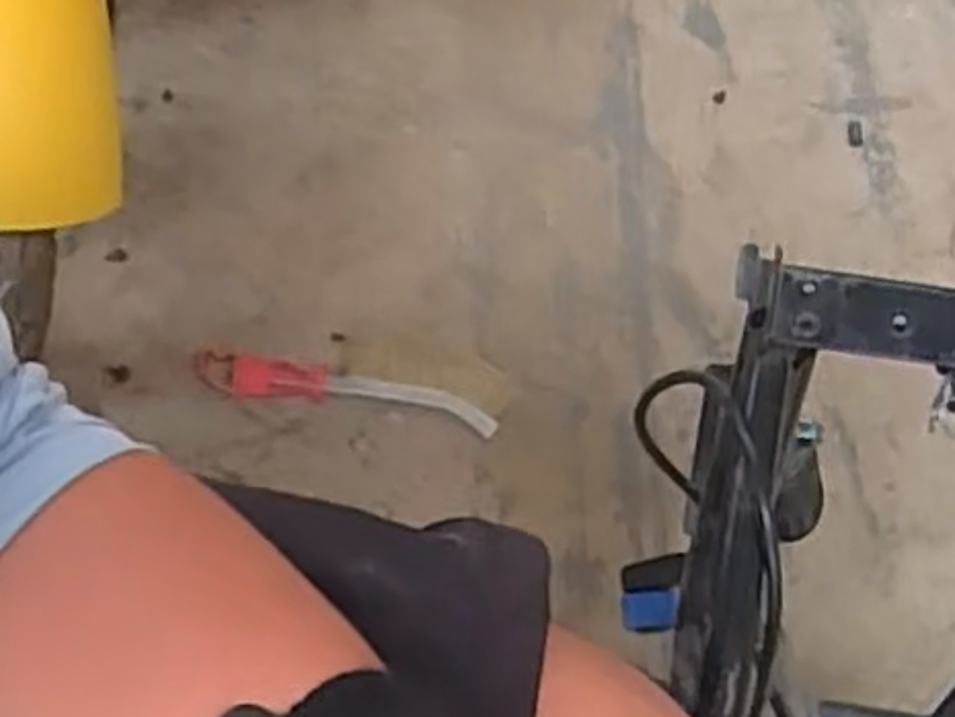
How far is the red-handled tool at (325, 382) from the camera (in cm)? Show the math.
Opposite edges: (195, 366), (492, 416)
Physical size across the view ≈ 23.1 cm
Apparent size = √((492 - 195)² + (416 - 366)²) = 301 px
Focal length ≈ 1270 px
Depth = focal length · physical size / apparent size = 1270 · 23.1 / 301 = 97.5 cm
